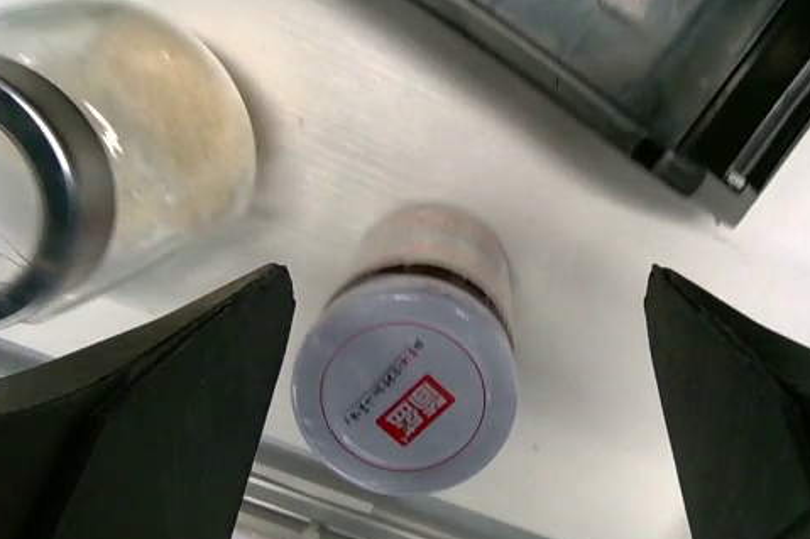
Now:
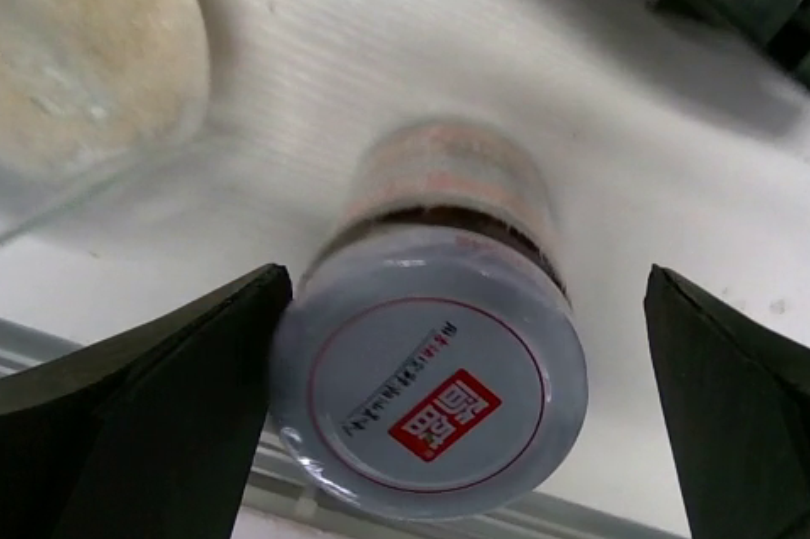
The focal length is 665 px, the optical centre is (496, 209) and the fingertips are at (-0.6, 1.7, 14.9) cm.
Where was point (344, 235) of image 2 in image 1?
[349, 284]
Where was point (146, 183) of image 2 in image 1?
[198, 255]
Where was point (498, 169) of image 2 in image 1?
[462, 240]
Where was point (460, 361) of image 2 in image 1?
[426, 369]
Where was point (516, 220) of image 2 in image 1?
[471, 275]
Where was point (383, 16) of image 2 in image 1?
[384, 129]
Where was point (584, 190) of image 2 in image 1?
[535, 260]
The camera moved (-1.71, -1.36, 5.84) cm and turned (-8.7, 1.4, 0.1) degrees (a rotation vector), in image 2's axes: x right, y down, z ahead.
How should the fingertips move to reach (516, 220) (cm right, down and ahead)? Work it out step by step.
Same point in image 1: (471, 275)
Lens distortion: small
Corrected for the turn = (471, 275) rotated by (8.7, -1.4, -0.1) degrees = (455, 174)
Parallax in x = 455 - 516 = -61 px
Pixels from centre = 455 - 496 = -41 px
Depth = (focal length * move right - pixels from centre * move ahead) / parallax = (665 * (-1.71) - (-41) * 5.84) / (-61) = (-1137.15 - (-239.44)) / (-61) = -897.71 / (-61) = 14.7 cm
Right of the camera = (x - centre x) * depth / focal length = (516 - 496) * 14.7 / 665 = 0.4 cm
Down from the camera = (y - centre y) * depth / focal length = (220 - 209) * 14.7 / 665 = 0.2 cm
From the fingertips = (right, down, depth) - fingertips = (0.4, 0.2, 14.7) - (-0.6, 1.7, 14.9) = (1.0, -1.5, -0.2) cm
Would closing now pinch that exact spot? maybe
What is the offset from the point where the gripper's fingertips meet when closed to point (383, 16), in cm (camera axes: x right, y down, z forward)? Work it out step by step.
Same point in image 1: (384, 129)
Lens distortion: small
Corrected for the turn = (384, 129) rotated by (8.7, -1.4, -0.1) degrees = (363, 23)
Parallax in x = 363 - 383 = -20 px
Pixels from centre = 363 - 496 = -133 px
Depth = (focal length * move right - pixels from centre * move ahead) / parallax = (665 * (-1.71) - (-133) * 5.84) / (-20) = (-1137.15 - (-776.72)) / (-20) = -360.43 / (-20) = 18.0 cm
Right of the camera = (x - centre x) * depth / focal length = (383 - 496) * 18.0 / 665 = -3.1 cm
Down from the camera = (y - centre y) * depth / focal length = (16 - 209) * 18.0 / 665 = -5.2 cm
From the fingertips = (right, down, depth) - fingertips = (-3.1, -5.2, 18.0) - (-0.6, 1.7, 14.9) = (-2.5, -6.9, 3.1) cm
Would closing now pinch that exact spot? no
